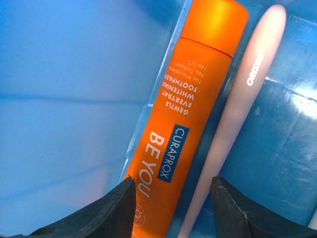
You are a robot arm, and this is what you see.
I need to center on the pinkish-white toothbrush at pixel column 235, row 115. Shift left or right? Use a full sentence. For alignment with the pinkish-white toothbrush at pixel column 235, row 115, the direction of travel is right.
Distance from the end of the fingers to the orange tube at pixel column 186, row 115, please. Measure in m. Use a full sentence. The distance separating the orange tube at pixel column 186, row 115 from the fingertips is 0.04 meters.
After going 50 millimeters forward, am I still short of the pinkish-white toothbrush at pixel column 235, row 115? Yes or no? No
